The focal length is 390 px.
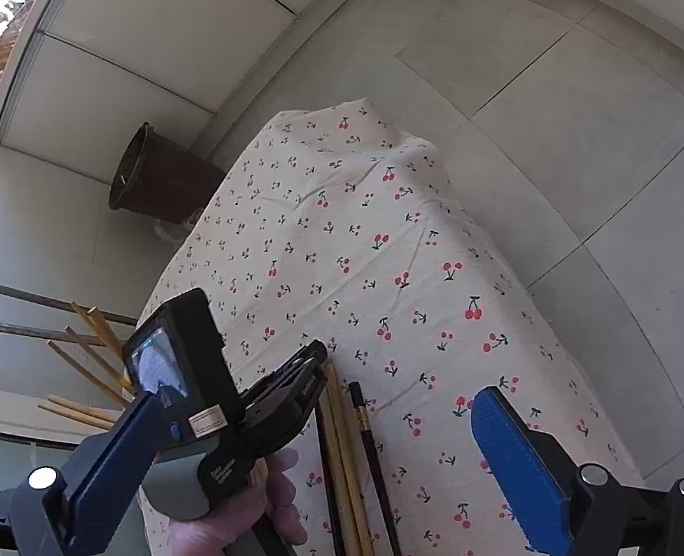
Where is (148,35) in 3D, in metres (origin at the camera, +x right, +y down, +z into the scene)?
(-0.516, -0.672, 0.828)

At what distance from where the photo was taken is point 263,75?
108.3cm

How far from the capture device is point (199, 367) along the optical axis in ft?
0.637

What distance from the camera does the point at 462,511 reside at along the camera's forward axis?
0.716 ft

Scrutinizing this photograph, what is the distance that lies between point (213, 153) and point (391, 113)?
0.727 m

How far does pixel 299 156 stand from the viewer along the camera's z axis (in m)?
0.421

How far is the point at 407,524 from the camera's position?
240 mm

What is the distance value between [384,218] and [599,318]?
0.310 m

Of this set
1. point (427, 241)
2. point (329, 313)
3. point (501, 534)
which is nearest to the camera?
point (501, 534)

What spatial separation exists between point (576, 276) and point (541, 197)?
0.126m

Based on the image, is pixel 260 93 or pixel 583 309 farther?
pixel 260 93

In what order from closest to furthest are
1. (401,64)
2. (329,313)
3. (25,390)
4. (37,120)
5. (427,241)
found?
(427,241) → (329,313) → (25,390) → (401,64) → (37,120)

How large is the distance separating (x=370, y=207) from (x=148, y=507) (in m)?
0.558

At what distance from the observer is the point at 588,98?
1.529 ft

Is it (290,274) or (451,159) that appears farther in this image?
(451,159)

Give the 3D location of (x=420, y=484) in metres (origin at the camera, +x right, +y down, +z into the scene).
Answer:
(0.057, 0.144, 0.245)

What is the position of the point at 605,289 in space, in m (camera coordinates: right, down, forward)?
(0.331, 0.012, 0.412)

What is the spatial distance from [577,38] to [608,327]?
1.579 ft

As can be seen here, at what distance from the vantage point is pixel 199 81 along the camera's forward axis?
100.6 centimetres

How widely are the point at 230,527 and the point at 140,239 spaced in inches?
44.43

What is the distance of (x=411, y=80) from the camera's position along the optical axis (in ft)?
2.379

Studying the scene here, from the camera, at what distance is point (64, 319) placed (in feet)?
2.480

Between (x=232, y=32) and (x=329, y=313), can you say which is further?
(x=232, y=32)
